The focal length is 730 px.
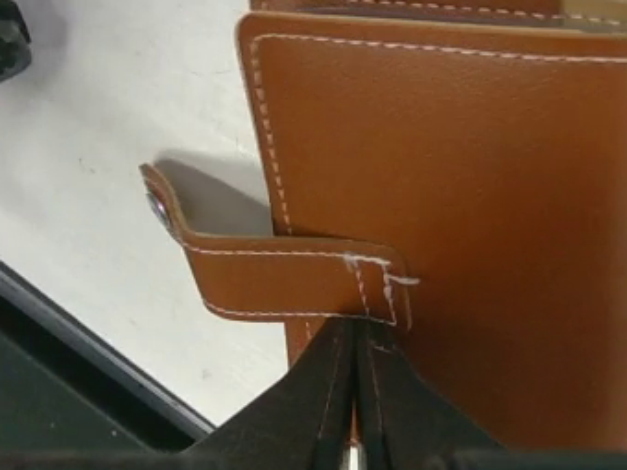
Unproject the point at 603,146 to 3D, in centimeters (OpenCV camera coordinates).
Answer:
(4.2, -1.3, 10.2)

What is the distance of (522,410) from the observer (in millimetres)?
134

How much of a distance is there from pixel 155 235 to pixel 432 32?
4.26 inches

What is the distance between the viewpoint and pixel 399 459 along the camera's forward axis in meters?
0.077

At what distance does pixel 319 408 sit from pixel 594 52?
6.1cm

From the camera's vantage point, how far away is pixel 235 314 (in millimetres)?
154

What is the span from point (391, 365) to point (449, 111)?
41mm

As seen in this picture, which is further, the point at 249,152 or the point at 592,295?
the point at 249,152

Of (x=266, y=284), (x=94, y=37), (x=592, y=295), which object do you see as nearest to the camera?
(x=592, y=295)

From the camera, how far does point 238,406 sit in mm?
207

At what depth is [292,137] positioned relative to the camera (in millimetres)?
128

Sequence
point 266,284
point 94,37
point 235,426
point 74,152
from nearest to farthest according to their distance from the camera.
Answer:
point 235,426
point 266,284
point 94,37
point 74,152

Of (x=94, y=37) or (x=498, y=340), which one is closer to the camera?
(x=498, y=340)

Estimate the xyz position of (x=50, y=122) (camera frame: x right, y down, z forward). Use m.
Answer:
(-0.068, -0.029, 0.194)

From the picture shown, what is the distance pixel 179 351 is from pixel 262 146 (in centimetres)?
9.6

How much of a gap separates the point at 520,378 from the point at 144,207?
10.6 centimetres

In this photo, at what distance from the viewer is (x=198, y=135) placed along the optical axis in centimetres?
16.9

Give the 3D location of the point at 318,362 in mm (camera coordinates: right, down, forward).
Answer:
(1, 21, 117)

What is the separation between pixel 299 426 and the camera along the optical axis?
0.089 m

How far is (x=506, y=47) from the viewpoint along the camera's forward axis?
101 millimetres

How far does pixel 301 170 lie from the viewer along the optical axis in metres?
0.131

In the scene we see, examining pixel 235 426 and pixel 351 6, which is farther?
pixel 351 6
